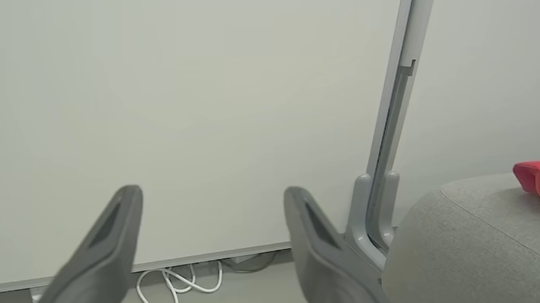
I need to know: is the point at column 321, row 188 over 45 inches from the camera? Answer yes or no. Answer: no
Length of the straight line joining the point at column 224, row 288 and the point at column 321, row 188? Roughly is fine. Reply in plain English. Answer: Roughly 13 inches in a straight line.
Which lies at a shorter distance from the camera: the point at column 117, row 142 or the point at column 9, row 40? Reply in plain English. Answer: The point at column 9, row 40.
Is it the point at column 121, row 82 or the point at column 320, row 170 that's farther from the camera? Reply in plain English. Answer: The point at column 320, row 170 sits farther back.
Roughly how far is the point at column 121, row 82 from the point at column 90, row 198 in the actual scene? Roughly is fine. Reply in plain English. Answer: roughly 9 inches
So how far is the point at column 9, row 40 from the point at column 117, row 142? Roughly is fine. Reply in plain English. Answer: Estimated: 9 inches.
